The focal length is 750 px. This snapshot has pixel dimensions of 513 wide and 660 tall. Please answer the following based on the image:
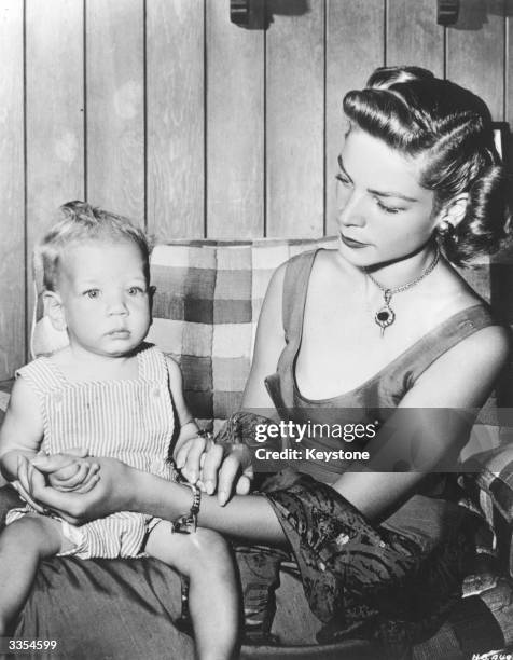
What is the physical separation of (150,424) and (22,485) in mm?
166

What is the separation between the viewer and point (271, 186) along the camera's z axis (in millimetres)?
1201

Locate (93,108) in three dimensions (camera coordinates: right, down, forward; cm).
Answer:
(-25, -34, 115)

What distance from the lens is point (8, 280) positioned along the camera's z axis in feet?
3.70

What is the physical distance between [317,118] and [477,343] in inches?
19.2

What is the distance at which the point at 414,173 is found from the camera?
86cm

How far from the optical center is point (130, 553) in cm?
81

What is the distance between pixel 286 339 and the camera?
3.26ft

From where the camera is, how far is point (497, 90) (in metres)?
1.14

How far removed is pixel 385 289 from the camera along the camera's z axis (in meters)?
0.95

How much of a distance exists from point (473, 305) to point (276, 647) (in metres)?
0.45

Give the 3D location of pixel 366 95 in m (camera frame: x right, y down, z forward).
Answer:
(0.13, -0.28, 0.89)

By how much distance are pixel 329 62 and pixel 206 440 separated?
0.63 metres

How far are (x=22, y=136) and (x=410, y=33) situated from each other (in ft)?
1.96

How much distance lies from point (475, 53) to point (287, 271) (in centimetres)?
45

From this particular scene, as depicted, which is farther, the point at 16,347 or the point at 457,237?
the point at 16,347

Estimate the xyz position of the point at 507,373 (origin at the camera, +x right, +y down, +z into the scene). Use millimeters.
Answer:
(319, 56, 961)

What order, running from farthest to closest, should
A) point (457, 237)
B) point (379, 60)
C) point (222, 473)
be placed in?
point (379, 60)
point (457, 237)
point (222, 473)

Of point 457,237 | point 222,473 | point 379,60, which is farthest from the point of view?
point 379,60

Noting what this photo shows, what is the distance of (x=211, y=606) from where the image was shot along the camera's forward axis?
77cm

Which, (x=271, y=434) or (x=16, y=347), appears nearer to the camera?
(x=271, y=434)

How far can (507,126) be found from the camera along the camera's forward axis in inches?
43.5

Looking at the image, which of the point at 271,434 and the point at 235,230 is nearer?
the point at 271,434
